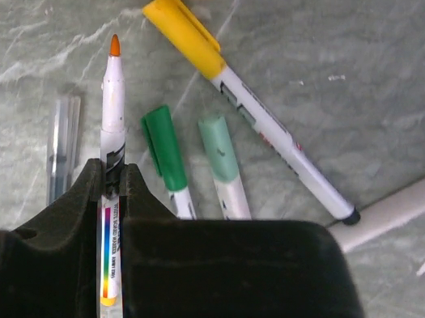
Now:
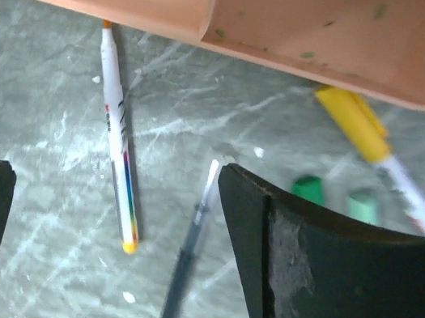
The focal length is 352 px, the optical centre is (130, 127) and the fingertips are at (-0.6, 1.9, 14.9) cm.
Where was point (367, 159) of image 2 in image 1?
[207, 76]
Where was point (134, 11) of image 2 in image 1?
out of view
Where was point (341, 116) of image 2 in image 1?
[171, 33]
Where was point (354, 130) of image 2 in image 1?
[189, 47]
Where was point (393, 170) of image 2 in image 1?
[233, 84]
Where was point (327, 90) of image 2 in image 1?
[153, 3]
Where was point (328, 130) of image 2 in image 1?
[167, 53]
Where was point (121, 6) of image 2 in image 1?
out of view
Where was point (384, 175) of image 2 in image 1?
[224, 90]
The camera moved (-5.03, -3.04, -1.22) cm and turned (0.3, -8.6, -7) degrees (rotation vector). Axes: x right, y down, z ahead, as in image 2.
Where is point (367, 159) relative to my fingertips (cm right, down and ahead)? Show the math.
Match in image 1: (207, 76)
Lens distortion: small
Without the rotation = (207, 76) rotated by (-0.3, 8.6, 7) degrees = (270, 89)
Shift in x = 270 - 367 = -97 px
Pixels from centre = 270 - 130 = 140 px
Depth = (focal length * move right - pixels from centre * move ahead) / shift = (352 * (-5.03) - 140 * (-1.22)) / (-97) = (-1770.56 - (-170.8)) / (-97) = -1599.76 / (-97) = 16.5 cm
Right of the camera: about 11.3 cm
Down from the camera: about 1.5 cm
Offset = (right, down, depth) - fingertips = (11.3, 1.5, 16.5) - (-0.6, 1.9, 14.9) = (11.9, -0.4, 1.6) cm
Between the fingers? no
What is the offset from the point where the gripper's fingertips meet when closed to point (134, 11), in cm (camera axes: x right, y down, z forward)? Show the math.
Match in image 1: out of view, so can't triangulate
Depth: about 13.7 cm
Right of the camera = (x - centre x) * depth / focal length = (134 - 130) * 13.7 / 352 = 0.2 cm
Down from the camera = (y - centre y) * depth / focal length = (11 - 127) * 13.7 / 352 = -4.5 cm
Offset = (right, down, depth) - fingertips = (0.2, -4.5, 13.7) - (-0.6, 1.9, 14.9) = (0.8, -6.4, -1.2) cm
Between the fingers? no
